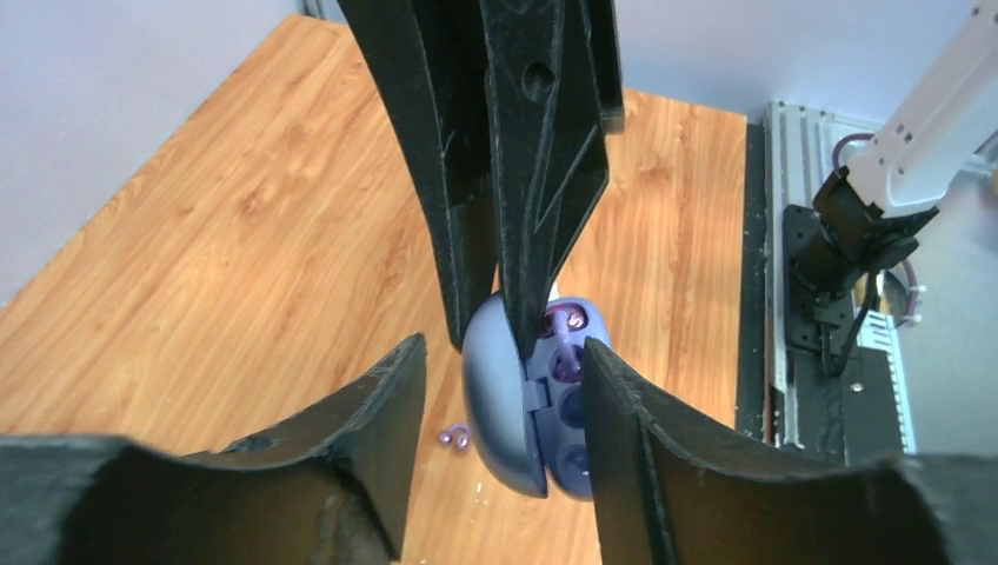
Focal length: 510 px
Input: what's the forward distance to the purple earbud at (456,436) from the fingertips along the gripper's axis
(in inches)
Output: 4.0 inches.
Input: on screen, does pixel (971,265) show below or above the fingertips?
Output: Above.
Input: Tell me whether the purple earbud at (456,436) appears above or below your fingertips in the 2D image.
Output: Below.
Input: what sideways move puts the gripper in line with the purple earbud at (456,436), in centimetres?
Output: 4.5 centimetres to the left.
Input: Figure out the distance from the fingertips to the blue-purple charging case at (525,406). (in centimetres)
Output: 1.8 centimetres.
